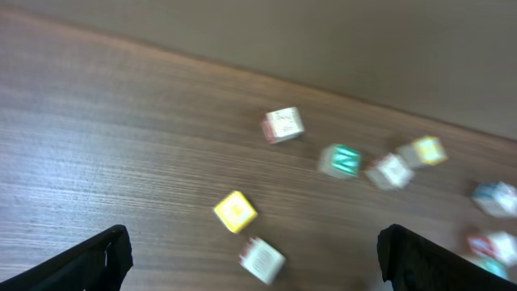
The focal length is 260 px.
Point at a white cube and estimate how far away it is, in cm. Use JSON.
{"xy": [283, 126], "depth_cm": 28.8}
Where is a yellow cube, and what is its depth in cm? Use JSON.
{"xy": [234, 210], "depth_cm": 25.5}
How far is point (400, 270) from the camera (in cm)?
8.7
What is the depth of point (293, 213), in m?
0.30
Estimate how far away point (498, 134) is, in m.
0.39
